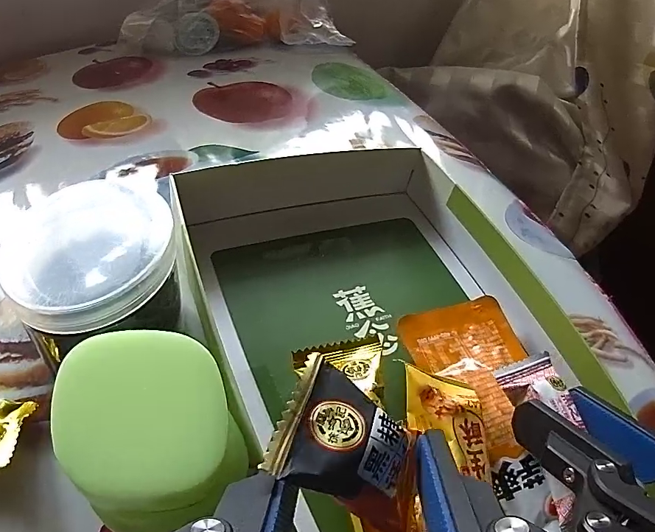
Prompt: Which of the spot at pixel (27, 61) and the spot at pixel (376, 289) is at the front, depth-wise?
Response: spot at pixel (376, 289)

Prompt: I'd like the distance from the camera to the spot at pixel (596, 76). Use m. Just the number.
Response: 0.482

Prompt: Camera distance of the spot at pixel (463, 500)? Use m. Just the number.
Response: 0.081

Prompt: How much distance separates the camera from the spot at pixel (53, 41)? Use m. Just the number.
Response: 0.434

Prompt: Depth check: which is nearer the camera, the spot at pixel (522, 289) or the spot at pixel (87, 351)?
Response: spot at pixel (87, 351)

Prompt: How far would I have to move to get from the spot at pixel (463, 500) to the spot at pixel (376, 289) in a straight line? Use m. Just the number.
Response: 0.148

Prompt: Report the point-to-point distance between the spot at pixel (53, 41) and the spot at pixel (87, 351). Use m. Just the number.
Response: 0.523

